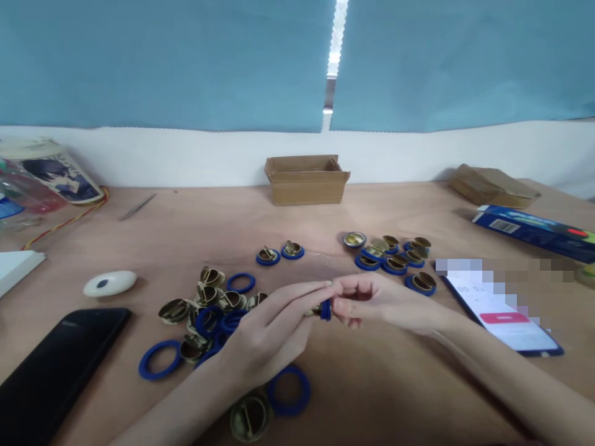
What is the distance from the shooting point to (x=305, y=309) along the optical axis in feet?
0.56

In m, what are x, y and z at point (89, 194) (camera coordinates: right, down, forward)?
(-0.506, -0.092, 0.493)

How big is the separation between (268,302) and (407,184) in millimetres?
620

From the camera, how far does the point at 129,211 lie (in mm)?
485

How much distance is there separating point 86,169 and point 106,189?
8.0 cm

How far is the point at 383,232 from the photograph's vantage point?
41.7 cm

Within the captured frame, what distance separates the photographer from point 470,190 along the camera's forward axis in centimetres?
50.5

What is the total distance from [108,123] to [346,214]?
23.66 inches

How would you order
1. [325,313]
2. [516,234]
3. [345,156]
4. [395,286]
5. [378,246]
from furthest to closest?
[345,156]
[516,234]
[378,246]
[395,286]
[325,313]

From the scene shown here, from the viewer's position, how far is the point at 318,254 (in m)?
0.36

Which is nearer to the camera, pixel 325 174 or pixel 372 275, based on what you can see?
pixel 372 275

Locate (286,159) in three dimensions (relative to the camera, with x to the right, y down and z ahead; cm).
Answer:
(-2.7, -21.0, 48.6)

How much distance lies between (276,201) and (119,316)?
0.37 m

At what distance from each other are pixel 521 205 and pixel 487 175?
127 mm

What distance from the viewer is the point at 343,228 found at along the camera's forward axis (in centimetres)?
42.5

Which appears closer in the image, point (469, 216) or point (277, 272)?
point (277, 272)

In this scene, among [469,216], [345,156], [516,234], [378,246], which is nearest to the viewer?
[378,246]

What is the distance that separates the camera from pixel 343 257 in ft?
1.17

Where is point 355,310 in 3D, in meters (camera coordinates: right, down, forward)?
(0.057, 0.113, 0.190)

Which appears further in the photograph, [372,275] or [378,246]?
[378,246]

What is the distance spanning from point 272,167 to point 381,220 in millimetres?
315

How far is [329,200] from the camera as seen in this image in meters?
0.50

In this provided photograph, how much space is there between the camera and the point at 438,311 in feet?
0.60
